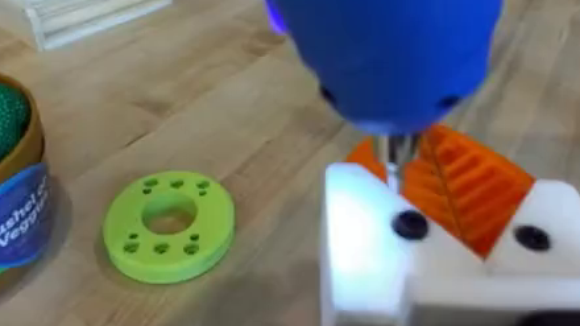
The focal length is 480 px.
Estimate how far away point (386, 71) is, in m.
0.084
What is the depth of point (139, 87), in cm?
48.7
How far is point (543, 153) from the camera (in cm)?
45.1
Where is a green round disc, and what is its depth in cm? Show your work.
Pixel: (160, 256)
Edge pixels: (103, 227), (233, 227)
Size in the image = 233 − 103 = 130 px
True size ≈ 8.7 cm
Distance = focal length × true size / size in the image = 480 × 8.7 / 130 = 32.1 cm
